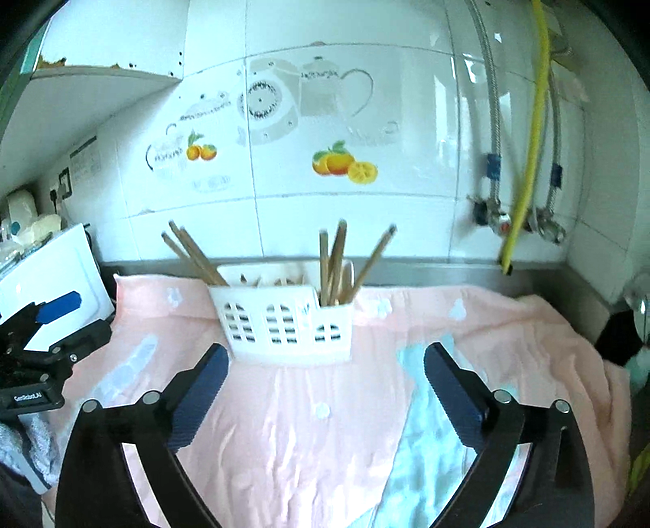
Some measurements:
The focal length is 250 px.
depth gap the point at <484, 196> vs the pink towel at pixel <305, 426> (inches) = 2.7
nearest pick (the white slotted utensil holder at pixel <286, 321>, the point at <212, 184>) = white slotted utensil holder at pixel <286, 321>
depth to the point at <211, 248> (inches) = 17.6
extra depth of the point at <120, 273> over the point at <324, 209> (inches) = 3.6
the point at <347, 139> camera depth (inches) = 13.0
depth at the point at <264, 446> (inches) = 9.6
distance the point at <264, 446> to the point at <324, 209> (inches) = 13.8
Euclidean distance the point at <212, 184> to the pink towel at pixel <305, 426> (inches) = 15.8
